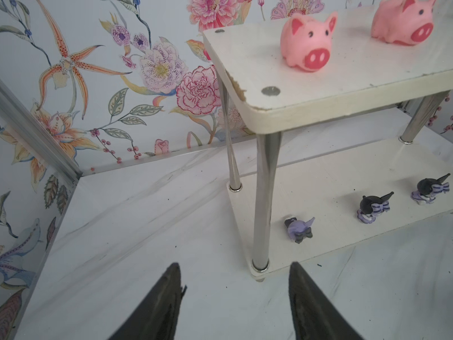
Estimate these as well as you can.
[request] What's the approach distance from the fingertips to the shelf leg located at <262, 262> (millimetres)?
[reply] 140 millimetres.
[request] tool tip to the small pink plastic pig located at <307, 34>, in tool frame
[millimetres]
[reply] 48 millimetres to the right, 103 millimetres up, 85 millimetres forward.
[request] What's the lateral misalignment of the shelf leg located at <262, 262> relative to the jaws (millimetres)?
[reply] 43 millimetres to the right.
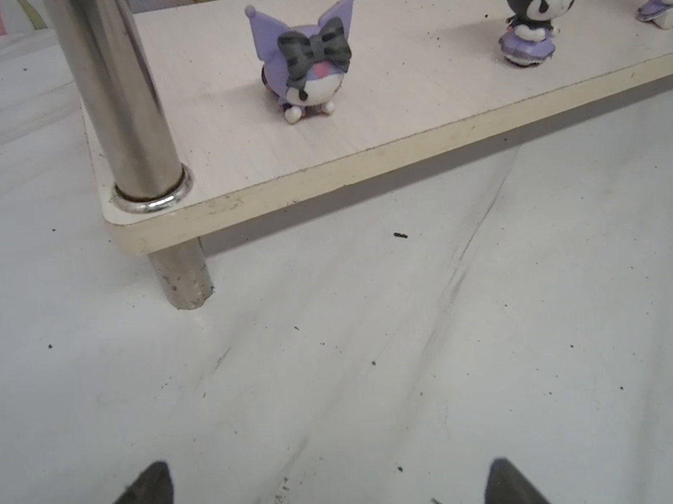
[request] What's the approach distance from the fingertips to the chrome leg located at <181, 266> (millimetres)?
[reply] 106 millimetres.
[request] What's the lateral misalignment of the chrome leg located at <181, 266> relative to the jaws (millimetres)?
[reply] 66 millimetres to the left.
